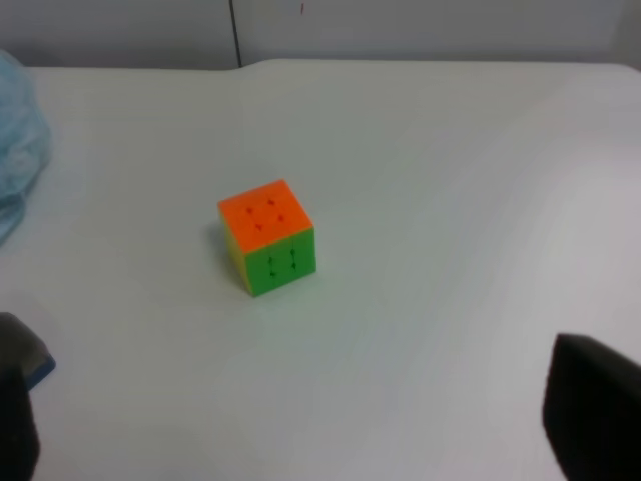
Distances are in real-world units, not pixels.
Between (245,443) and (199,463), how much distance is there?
0.099 ft

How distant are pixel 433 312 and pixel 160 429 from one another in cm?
20.3

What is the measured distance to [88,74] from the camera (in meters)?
0.650

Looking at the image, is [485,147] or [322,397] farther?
[485,147]

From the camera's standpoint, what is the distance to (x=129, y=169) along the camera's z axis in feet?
1.815

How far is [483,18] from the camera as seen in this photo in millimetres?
654

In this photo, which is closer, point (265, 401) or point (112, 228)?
point (265, 401)

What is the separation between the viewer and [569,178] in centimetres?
52.9

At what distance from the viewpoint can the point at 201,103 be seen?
611mm

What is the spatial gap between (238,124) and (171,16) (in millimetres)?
175

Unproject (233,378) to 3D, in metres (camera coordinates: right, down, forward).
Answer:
(-0.063, 0.085, 0.419)

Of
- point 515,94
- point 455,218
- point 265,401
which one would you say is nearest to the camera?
point 265,401

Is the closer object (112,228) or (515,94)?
(112,228)

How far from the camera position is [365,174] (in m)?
0.539

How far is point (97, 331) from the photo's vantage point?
447 mm

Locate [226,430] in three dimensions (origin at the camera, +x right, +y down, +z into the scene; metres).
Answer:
(-0.064, 0.113, 0.396)

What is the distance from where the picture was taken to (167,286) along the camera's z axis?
470 mm

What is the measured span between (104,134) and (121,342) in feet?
0.776

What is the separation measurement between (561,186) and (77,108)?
0.461 m

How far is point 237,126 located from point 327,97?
0.094 meters

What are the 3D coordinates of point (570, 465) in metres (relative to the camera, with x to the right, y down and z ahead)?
(0.044, 0.038, 0.113)

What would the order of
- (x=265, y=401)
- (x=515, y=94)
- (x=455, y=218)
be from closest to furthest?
(x=265, y=401)
(x=455, y=218)
(x=515, y=94)

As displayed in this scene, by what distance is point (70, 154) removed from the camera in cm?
56.8
